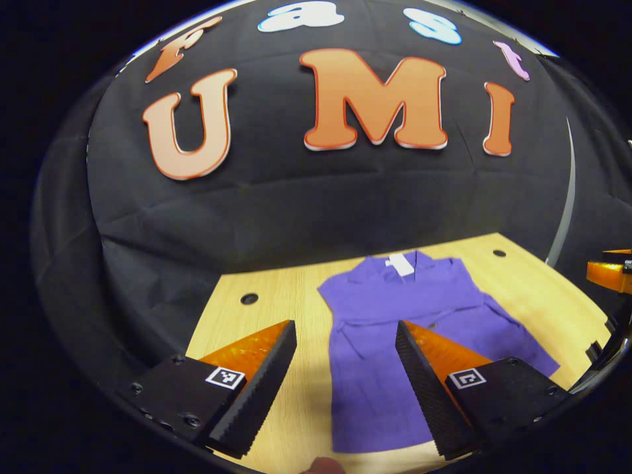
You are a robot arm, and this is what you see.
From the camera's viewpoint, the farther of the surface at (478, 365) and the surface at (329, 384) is the surface at (329, 384).
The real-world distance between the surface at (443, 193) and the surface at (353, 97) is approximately 16 inches.
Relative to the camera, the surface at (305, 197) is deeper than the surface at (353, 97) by 7 inches.
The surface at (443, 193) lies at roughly 21 inches from the camera.
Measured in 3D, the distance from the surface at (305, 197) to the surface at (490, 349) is 24 inches.
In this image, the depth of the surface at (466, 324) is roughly 13 inches.
